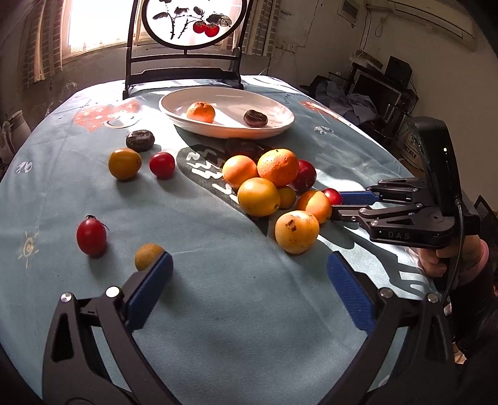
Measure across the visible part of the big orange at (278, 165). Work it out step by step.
Real span ~ 4.2 cm
Edge pixels: (261, 156), (296, 175)
Apparent span = sqrt((296 - 261)**2 + (175 - 156)**2) = 40 px
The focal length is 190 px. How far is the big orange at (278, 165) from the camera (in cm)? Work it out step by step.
Depth = focal length * real span / apparent span = 190 * 4.2 / 40 = 19.9 cm
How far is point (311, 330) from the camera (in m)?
0.118
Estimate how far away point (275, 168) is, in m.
0.185
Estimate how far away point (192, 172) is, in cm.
22.1
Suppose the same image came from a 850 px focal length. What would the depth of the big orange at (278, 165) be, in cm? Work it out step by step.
Depth = focal length * real span / apparent span = 850 * 4.2 / 40 = 89.2 cm
